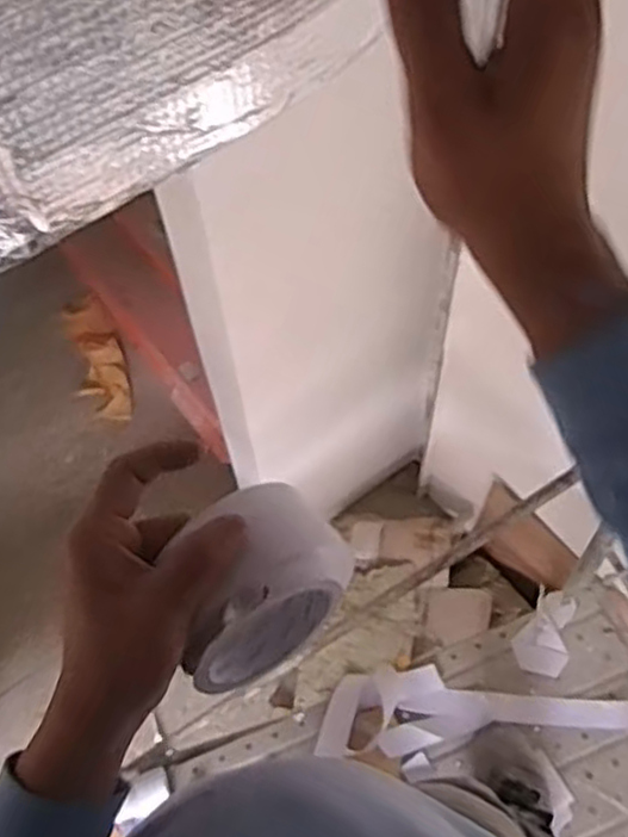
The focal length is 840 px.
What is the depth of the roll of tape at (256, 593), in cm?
44.4
